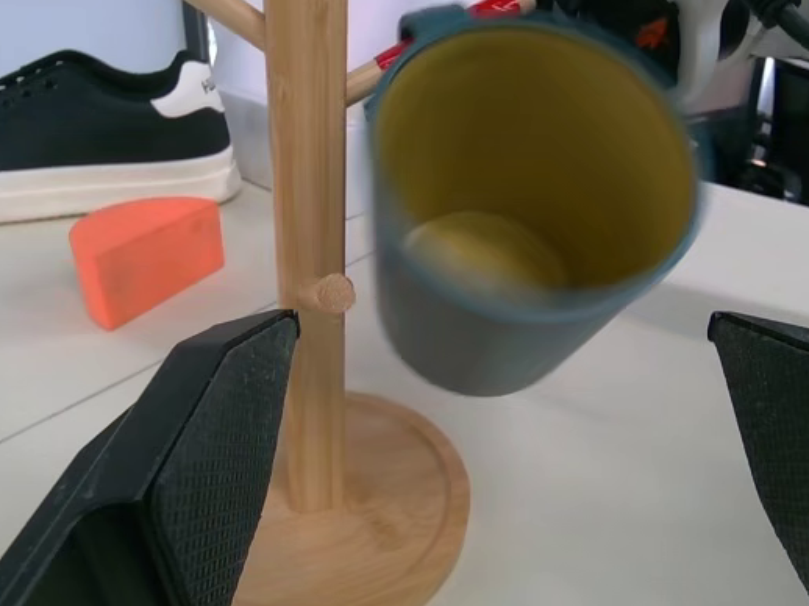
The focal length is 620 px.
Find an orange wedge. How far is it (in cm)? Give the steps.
Position in the image: (146, 255)
Edge pixels: (79, 276), (222, 237)
Apparent size = sqrt((222 - 79)^2 + (276 - 237)^2) = 148 px
Actual size ≈ 9.3 cm
Distance = focal length * actual size / apparent size = 620 * 9.3 / 148 = 39.0 cm
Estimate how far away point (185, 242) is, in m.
0.387
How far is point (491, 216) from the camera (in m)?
0.223
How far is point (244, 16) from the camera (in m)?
0.153
